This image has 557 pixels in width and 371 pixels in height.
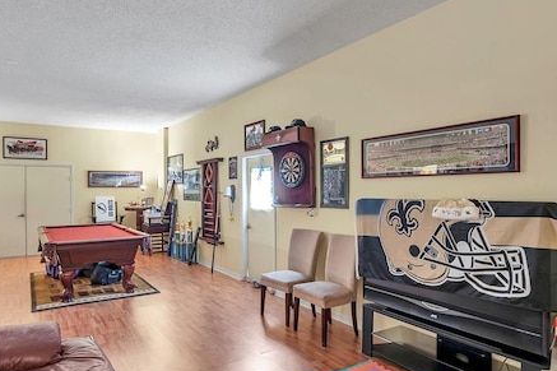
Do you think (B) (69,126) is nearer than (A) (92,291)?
No

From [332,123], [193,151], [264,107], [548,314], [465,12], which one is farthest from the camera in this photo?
[193,151]

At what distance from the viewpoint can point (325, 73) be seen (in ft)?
13.3

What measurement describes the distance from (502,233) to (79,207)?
7.89 metres

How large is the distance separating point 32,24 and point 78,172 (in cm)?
536

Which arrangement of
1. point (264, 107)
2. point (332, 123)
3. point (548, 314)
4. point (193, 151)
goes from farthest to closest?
point (193, 151), point (264, 107), point (332, 123), point (548, 314)

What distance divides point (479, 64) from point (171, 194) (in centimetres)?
634

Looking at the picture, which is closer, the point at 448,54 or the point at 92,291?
the point at 448,54

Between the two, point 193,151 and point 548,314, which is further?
point 193,151

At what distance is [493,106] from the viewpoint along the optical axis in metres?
2.81

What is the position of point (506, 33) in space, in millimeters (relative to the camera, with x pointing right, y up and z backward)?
(1587, 1079, -2744)

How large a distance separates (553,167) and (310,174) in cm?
217

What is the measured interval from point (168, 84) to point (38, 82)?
5.79 feet

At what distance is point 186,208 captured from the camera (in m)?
7.09

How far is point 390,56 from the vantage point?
11.3 feet

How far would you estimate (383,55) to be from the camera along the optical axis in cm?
350

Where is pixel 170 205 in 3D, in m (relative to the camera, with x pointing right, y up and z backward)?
(-2.45, -0.45, -7.57)

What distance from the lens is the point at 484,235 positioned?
2.50m

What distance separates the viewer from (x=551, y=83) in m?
2.56

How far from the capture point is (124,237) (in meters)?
4.50

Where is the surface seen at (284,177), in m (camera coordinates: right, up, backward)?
(0.05, 0.10, -4.44)

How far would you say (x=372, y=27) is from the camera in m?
3.41

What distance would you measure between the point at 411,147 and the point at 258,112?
2.45 meters
